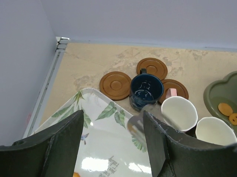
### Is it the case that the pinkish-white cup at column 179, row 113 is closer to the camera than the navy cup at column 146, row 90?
yes

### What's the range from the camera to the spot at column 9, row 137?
15 inches

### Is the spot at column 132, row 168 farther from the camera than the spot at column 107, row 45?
no

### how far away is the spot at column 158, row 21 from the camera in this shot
21 inches

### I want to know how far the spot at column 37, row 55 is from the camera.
19 inches

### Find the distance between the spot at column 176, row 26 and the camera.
21 inches

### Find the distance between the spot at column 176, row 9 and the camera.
19 inches

